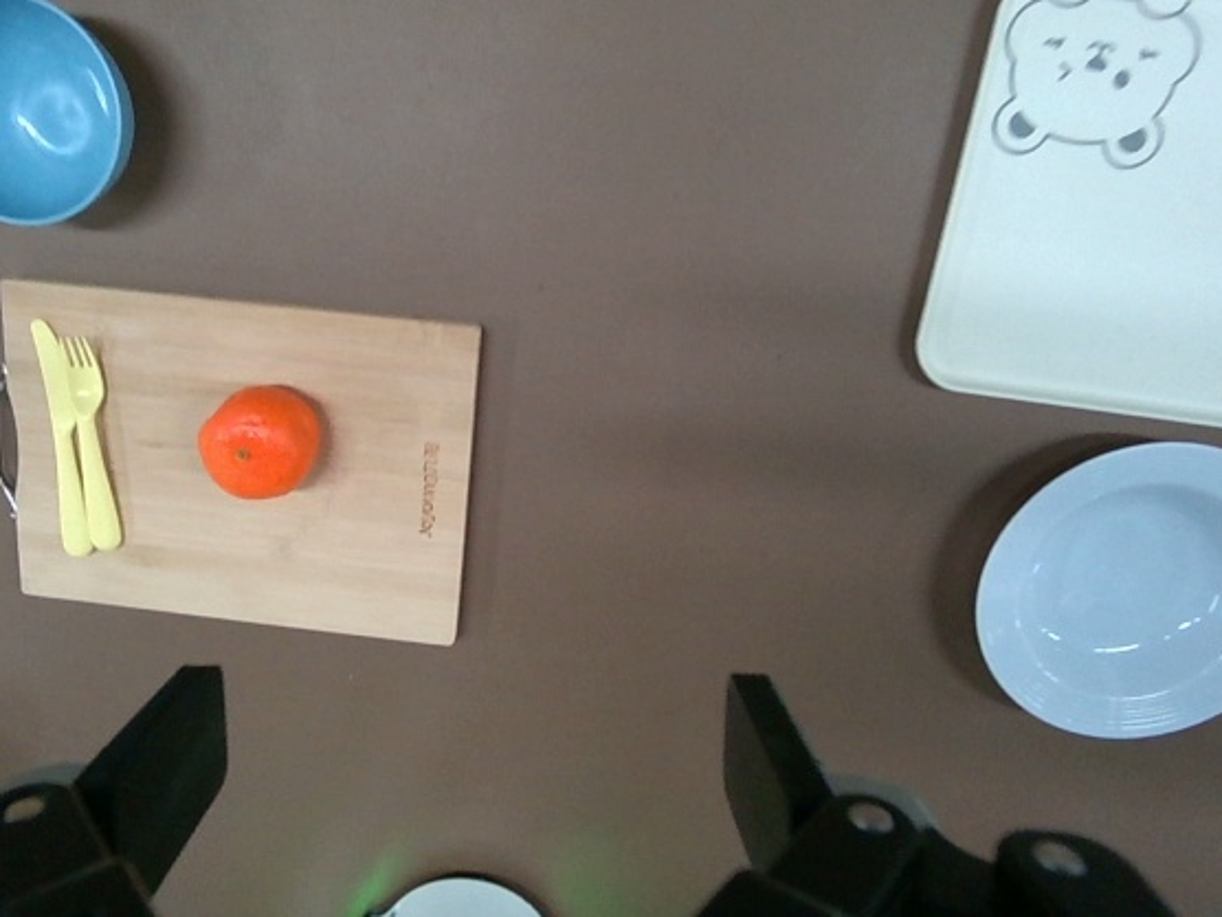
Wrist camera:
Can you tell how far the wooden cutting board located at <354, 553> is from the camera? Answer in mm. 615 millimeters
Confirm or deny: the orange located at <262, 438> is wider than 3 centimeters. yep
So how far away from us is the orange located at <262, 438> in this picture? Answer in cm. 53.7 centimeters
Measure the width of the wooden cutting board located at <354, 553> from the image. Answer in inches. 12.7 inches
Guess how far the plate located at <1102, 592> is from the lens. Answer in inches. 23.7 inches
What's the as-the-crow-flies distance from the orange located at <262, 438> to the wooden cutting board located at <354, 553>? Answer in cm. 12.4 centimeters
